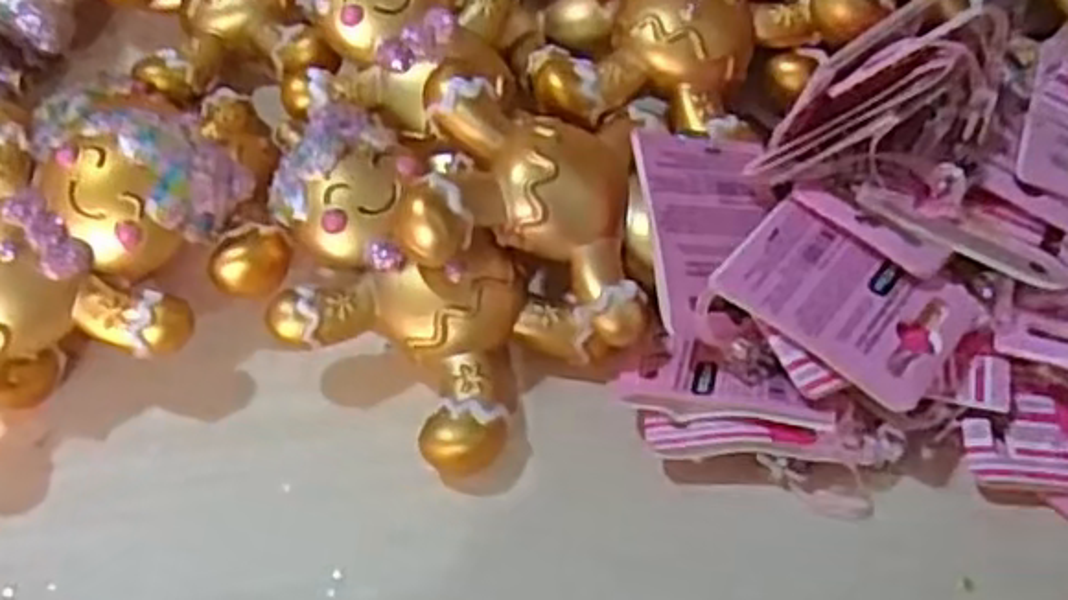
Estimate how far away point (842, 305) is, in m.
0.300
